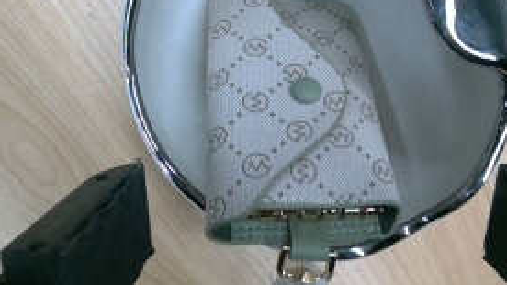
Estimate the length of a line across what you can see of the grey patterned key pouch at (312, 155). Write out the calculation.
Real size ≈ 5.9 cm
Edges: (208, 155), (386, 155)
Size in the image = 386 − 208 = 178 px
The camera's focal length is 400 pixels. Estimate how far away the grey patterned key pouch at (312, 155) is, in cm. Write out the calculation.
Distance = focal length × real size / size in the image = 400 × 5.9 / 178 = 13.3 cm
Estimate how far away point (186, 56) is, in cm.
15.4
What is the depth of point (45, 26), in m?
0.178
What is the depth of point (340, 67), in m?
0.149
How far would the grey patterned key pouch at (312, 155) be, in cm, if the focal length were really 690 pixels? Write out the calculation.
Distance = focal length × real size / size in the image = 690 × 5.9 / 178 = 22.9 cm
